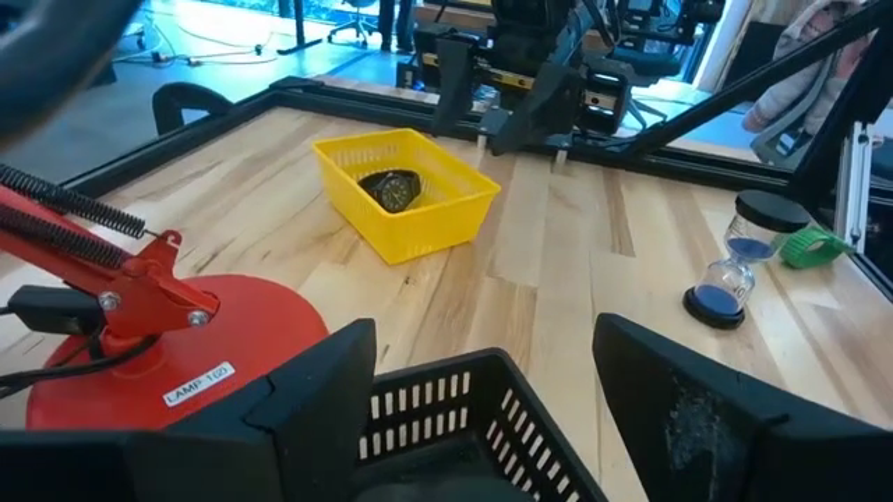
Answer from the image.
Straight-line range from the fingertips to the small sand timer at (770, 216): 29 centimetres.
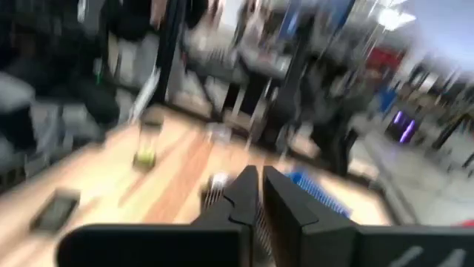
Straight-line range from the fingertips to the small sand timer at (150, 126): 40 centimetres.
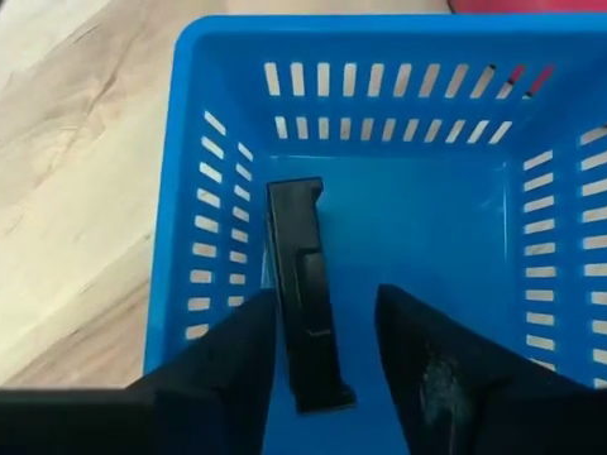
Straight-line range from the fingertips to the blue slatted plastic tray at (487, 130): 8 centimetres.
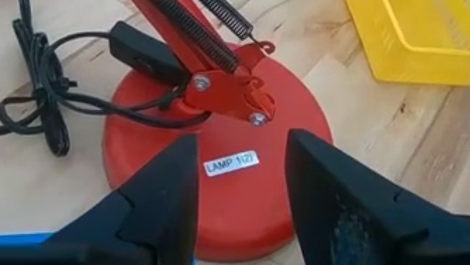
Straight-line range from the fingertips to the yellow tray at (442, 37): 37 centimetres.
